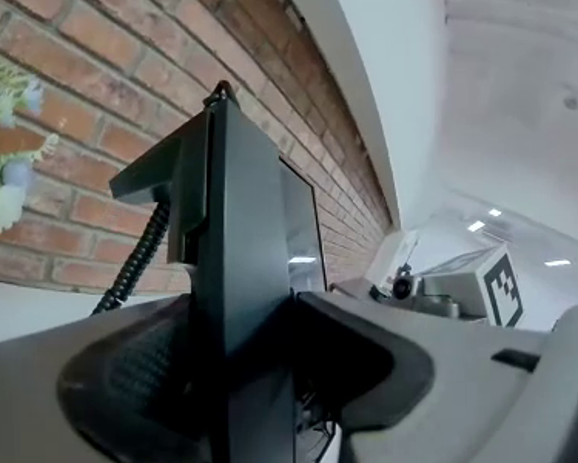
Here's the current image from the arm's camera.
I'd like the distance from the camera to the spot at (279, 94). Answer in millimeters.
Maybe 482 millimeters.

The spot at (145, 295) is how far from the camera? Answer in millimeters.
Around 443 millimeters.

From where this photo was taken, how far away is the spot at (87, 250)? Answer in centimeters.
Somewhere near 30.2 centimeters.

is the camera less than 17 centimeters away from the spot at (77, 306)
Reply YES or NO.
NO

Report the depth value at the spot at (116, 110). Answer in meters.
The spot at (116, 110) sits about 0.241 meters away.

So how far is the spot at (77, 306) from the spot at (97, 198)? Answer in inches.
Roughly 7.6 inches in a straight line.

